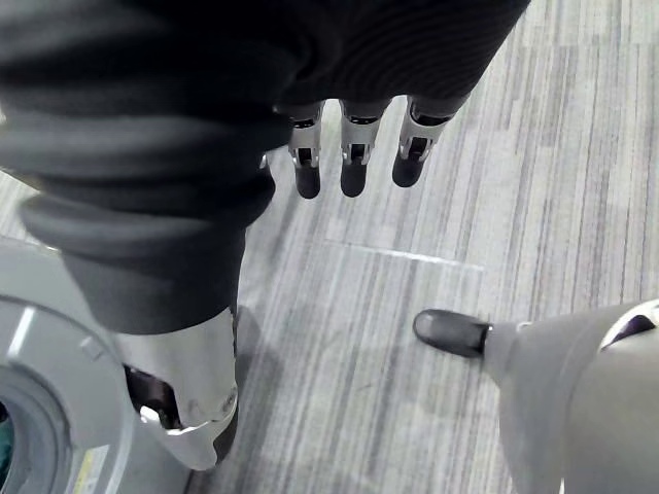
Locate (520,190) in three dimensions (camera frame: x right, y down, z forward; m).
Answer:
(0.363, -0.122, 0.566)

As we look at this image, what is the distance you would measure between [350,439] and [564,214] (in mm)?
537

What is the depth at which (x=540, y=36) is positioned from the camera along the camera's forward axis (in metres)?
0.631

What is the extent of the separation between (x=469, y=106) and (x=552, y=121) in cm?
15.3

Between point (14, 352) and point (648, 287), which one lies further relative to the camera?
point (648, 287)

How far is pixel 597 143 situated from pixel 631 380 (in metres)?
0.613

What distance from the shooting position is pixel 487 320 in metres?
0.529

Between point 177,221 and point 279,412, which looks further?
point 279,412

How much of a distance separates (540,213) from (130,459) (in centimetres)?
76.5

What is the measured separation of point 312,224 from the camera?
0.680 m

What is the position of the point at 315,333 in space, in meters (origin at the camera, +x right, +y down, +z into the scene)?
(-0.011, 0.150, 0.613)

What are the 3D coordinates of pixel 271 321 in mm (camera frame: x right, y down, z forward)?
(-104, 133, 649)

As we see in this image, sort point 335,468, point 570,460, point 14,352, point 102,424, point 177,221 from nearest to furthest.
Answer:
point 177,221
point 570,460
point 14,352
point 102,424
point 335,468

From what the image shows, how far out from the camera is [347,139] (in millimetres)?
146

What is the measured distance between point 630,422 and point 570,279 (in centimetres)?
48.9

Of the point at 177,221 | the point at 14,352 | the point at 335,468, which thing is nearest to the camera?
the point at 177,221

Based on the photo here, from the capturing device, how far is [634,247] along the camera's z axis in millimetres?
488

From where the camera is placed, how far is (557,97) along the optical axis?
0.588 meters

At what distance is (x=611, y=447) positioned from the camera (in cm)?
11.8

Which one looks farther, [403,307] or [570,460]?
[403,307]

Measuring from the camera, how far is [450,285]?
22.06 inches

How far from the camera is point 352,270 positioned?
62.4 cm

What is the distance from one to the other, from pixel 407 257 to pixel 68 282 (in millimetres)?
514
